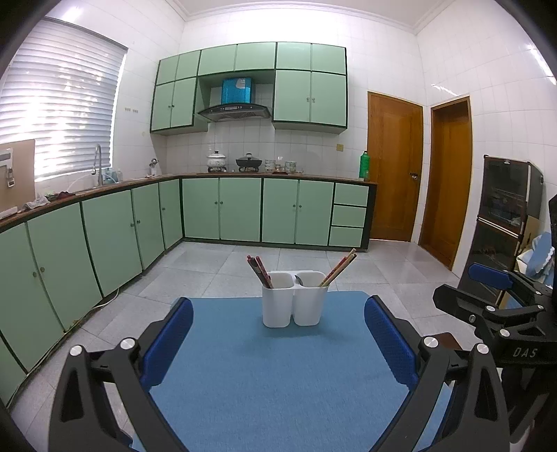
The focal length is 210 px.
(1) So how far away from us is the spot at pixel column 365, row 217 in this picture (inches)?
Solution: 82.9 inches.
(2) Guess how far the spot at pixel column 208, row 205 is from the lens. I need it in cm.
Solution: 219.0 centimeters.
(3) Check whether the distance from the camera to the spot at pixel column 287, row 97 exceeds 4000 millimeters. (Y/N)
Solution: N.
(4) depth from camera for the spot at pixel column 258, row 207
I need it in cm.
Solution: 216.4 centimeters.
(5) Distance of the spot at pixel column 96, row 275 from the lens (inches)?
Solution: 39.3 inches.
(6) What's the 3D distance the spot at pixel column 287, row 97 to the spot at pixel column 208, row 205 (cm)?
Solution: 141.7 centimeters.
